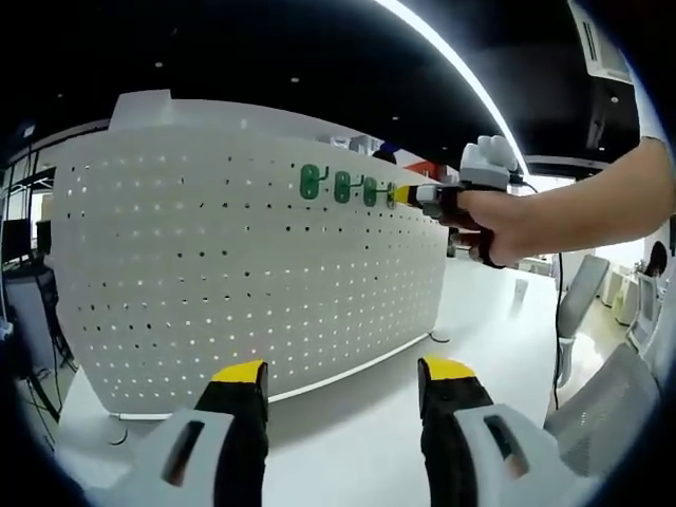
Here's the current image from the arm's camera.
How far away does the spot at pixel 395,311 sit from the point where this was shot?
About 415 mm.
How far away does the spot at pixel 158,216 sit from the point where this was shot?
About 169 mm.
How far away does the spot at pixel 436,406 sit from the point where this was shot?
About 64 mm.
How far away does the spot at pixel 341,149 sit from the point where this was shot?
About 283 mm.
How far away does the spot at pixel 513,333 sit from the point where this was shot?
About 485 mm.
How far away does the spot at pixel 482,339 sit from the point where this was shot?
About 477 mm.
